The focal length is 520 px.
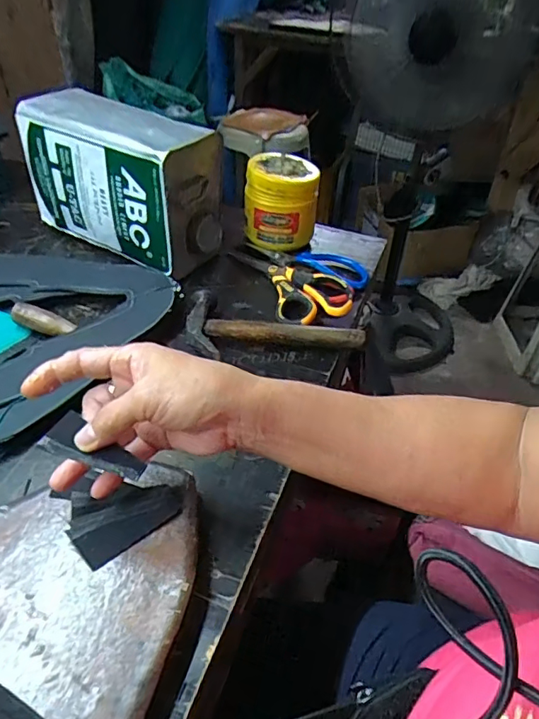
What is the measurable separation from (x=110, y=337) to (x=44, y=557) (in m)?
0.237

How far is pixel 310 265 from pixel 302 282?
59mm

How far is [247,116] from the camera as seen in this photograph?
1.733m

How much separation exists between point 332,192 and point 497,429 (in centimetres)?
213.7

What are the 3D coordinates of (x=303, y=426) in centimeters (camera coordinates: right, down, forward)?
(2.2, 4.3, 33.1)

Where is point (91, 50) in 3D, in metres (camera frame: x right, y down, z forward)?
(-0.723, -1.256, 2.146)

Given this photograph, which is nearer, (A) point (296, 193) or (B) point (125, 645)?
(B) point (125, 645)

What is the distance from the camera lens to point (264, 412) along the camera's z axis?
325 mm

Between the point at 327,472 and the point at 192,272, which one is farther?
the point at 192,272

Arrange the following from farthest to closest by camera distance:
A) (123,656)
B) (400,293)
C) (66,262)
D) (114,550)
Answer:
1. (400,293)
2. (66,262)
3. (114,550)
4. (123,656)

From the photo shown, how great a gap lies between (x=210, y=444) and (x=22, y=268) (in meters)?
0.404

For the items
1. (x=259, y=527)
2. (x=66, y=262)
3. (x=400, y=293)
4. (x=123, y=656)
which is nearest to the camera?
(x=123, y=656)

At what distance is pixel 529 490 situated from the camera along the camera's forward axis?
32.2 centimetres

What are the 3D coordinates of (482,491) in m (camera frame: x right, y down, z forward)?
(0.140, 0.087, 0.337)

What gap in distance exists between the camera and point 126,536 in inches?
14.00

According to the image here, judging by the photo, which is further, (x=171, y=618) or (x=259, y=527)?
(x=259, y=527)

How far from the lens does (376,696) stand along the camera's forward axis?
0.341 m

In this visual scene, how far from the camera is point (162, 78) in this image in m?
2.251

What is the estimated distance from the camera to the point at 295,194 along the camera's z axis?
0.641 m

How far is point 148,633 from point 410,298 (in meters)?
1.643

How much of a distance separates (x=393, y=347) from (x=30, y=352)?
126.7cm

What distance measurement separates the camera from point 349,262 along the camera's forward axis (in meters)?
0.661

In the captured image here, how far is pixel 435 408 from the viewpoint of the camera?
353 mm
